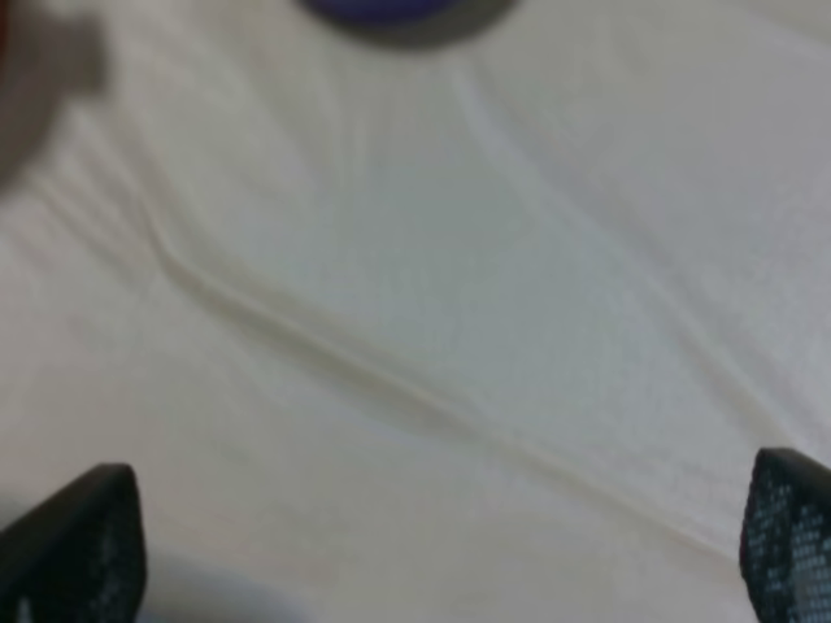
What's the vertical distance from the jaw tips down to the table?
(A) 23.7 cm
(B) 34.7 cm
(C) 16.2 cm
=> A
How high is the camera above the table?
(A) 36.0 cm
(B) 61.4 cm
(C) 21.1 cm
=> A
